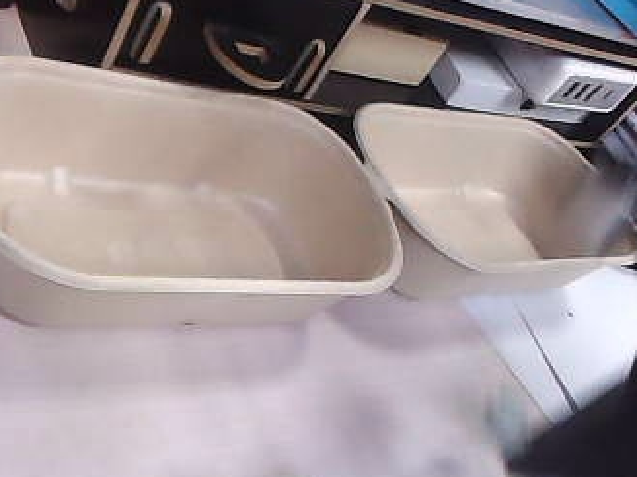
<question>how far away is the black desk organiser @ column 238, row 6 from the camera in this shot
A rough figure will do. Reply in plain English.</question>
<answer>Close to 37 centimetres.</answer>
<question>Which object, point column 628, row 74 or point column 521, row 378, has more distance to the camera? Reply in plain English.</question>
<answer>Point column 628, row 74 lies farther out.</answer>
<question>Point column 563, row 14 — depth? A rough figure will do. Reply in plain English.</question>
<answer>Roughly 47 centimetres.</answer>
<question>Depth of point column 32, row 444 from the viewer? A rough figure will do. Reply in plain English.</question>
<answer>Around 29 centimetres.</answer>
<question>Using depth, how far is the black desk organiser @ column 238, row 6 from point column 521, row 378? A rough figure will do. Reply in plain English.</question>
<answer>Around 23 centimetres, point to point.</answer>
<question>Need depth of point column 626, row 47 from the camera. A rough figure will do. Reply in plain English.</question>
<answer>It's about 51 centimetres away.</answer>
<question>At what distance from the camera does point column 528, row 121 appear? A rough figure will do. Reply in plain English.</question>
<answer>Maybe 53 centimetres.</answer>
